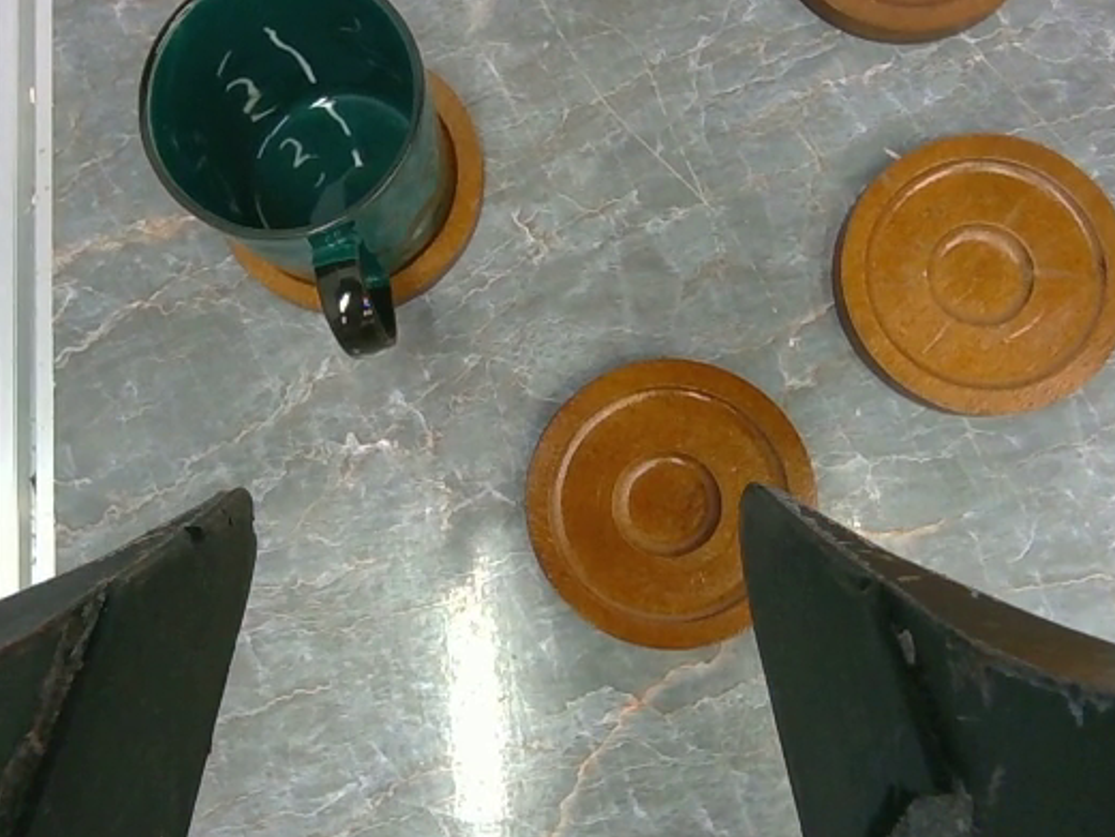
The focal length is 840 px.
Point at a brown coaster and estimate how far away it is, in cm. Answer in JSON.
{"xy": [647, 461], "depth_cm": 32.2}
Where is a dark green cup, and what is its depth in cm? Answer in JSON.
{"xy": [289, 125], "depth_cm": 33.0}
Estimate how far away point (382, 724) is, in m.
0.327
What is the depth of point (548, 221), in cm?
34.1
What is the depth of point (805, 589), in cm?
11.6
